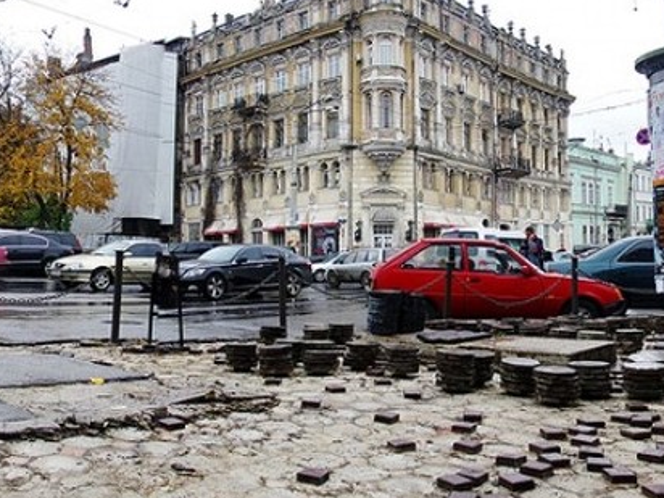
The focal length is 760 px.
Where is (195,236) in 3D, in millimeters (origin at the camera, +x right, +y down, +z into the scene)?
(-10014, -943, 55010)

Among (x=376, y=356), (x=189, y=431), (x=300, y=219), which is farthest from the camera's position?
(x=300, y=219)

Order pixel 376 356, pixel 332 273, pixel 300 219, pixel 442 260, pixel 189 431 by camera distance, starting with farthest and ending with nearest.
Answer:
1. pixel 300 219
2. pixel 332 273
3. pixel 442 260
4. pixel 376 356
5. pixel 189 431

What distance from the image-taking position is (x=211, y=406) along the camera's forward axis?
4944mm

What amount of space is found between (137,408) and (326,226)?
41.4 meters

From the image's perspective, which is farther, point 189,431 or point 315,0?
point 315,0

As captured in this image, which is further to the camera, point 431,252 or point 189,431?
point 431,252

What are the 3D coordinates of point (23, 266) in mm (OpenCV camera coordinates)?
(-9873, 563, 23717)

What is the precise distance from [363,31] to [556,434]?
143 feet

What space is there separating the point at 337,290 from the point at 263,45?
31.0 metres

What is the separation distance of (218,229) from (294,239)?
7.47 m

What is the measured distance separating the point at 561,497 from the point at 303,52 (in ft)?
155

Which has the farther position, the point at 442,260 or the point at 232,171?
the point at 232,171

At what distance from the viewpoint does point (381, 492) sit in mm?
3271

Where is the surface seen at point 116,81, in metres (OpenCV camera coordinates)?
(-15.52, -12.05, 54.01)

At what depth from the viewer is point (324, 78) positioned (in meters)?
47.2

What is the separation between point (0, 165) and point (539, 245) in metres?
30.2

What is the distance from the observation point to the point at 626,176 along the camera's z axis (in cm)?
7992

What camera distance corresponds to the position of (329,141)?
153ft

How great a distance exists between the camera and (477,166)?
51910 mm

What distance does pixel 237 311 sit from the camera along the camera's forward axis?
15.1 m

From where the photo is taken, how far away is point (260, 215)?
5038cm

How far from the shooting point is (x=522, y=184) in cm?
5753
